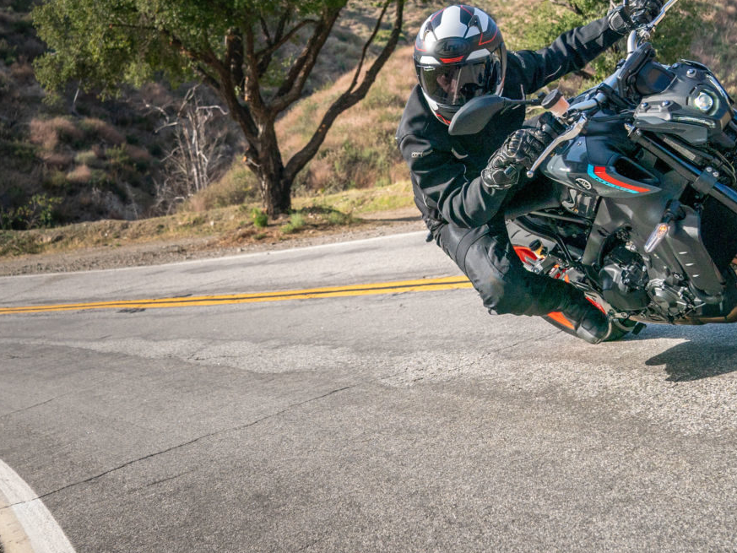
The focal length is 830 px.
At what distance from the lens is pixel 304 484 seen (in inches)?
170

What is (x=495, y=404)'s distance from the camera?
4876 millimetres

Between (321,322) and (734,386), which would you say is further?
(321,322)

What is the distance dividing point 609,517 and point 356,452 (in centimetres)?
168

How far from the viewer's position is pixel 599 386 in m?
4.85

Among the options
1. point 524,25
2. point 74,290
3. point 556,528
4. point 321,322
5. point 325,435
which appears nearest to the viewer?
point 556,528

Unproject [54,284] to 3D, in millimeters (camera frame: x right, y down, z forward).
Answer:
(-5937, 148, 15595)

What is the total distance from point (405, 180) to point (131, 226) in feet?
24.4

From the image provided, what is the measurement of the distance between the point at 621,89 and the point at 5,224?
31555 millimetres

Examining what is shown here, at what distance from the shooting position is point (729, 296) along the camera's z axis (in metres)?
4.34

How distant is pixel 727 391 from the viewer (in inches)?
170

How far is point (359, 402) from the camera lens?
216 inches

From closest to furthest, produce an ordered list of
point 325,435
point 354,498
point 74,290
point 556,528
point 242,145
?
1. point 556,528
2. point 354,498
3. point 325,435
4. point 74,290
5. point 242,145

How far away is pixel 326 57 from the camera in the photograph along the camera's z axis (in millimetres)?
51585

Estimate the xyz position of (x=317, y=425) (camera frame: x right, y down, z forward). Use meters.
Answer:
(-0.33, 0.94, 5.24)

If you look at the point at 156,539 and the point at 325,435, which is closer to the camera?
the point at 156,539

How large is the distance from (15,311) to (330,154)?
20.3m

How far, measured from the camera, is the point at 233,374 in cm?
702

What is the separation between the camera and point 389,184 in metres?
22.0

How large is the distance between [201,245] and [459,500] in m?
14.6

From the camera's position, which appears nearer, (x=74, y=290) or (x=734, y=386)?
(x=734, y=386)

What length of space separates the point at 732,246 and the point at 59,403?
5.67m

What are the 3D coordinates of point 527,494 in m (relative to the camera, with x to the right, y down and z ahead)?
(0.69, 0.95, 3.64)
